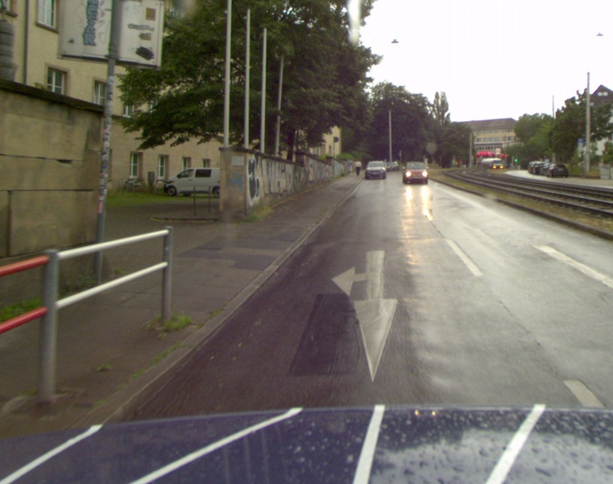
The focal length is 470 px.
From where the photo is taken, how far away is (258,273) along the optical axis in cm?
754

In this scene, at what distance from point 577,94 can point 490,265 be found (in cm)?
4796

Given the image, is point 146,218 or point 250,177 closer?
point 250,177

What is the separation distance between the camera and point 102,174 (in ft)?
19.2

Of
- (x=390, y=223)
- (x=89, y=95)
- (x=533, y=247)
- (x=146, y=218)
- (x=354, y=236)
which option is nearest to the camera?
(x=533, y=247)

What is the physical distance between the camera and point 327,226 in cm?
1256

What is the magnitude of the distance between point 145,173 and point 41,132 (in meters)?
28.6

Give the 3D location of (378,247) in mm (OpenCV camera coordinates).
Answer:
(1502, 97, 9417)

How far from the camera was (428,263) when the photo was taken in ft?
24.8

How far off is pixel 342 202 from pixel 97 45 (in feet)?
44.0

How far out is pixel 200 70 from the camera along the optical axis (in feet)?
63.7

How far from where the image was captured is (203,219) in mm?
14209

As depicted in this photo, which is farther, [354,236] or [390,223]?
[390,223]

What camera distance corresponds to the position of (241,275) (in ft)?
24.4

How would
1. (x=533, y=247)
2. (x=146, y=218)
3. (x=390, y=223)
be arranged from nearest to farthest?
1. (x=533, y=247)
2. (x=390, y=223)
3. (x=146, y=218)

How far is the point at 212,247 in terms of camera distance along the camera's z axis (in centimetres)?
953

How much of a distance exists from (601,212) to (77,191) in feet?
46.7

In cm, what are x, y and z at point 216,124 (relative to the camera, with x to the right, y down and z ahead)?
(-342, -473, 1915)

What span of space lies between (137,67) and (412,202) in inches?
532

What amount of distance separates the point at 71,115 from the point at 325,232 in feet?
22.6

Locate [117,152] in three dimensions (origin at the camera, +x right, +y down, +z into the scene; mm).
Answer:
(-11024, -5512, 30064)

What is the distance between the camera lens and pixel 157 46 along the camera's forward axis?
5980 millimetres

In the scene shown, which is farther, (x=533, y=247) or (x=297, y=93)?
(x=297, y=93)
